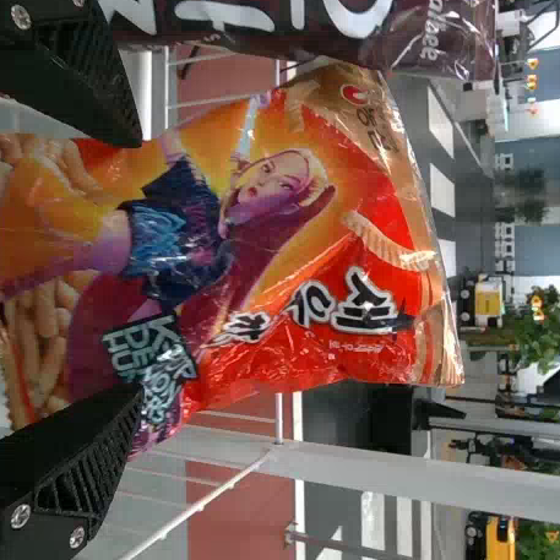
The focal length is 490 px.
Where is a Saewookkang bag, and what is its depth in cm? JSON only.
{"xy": [239, 256], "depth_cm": 20.4}
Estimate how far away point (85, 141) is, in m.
0.228
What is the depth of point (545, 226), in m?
6.056
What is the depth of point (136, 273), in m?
0.197
